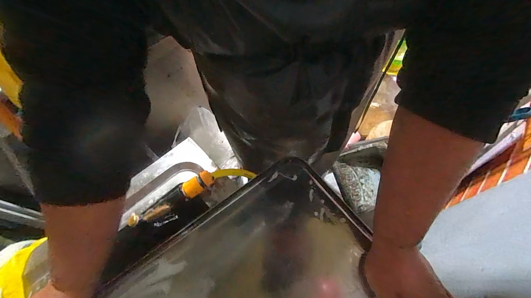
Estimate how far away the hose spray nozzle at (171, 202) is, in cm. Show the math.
Opposite edges: (128, 226), (211, 174)
Real size: about 19.0 cm
Size in pixels = sqrt((211 - 128)^2 + (226 - 174)^2) = 98 px
Focal length: about 230 px
Depth = focal length * real size / size in pixels = 230 * 19.0 / 98 = 44.6 cm
